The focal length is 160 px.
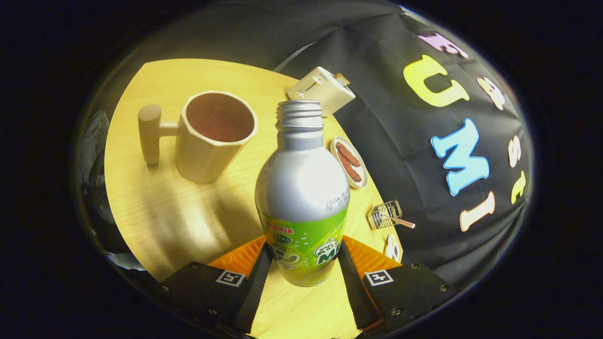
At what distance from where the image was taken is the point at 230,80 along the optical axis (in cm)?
37.9

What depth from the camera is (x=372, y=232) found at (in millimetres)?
427

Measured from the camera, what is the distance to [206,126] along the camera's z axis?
0.196 meters

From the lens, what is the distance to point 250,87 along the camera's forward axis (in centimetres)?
41.6

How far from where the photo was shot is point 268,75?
537 mm

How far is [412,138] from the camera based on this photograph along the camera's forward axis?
56.3 cm

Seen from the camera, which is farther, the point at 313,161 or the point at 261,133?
the point at 261,133

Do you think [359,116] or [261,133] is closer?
[261,133]

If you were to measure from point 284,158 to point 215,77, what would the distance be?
0.491 m

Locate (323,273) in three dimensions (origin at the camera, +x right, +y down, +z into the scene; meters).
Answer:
(0.021, 0.112, 0.115)

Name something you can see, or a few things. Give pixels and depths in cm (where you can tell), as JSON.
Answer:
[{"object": "silver bottle", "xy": [301, 189], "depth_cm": 8.1}, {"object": "beige cup", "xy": [211, 137]}, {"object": "cream toaster", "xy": [322, 90], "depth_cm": 39.1}, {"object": "wooden table", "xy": [154, 208]}, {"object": "little wire rack", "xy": [385, 214]}]

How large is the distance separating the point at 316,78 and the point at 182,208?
1.572ft

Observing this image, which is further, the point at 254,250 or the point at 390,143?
the point at 390,143

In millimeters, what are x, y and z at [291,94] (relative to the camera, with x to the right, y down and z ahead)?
(-36, -287, 466)

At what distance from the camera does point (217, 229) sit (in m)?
0.184

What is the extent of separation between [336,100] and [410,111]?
15.36 inches

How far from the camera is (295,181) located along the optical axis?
82 mm
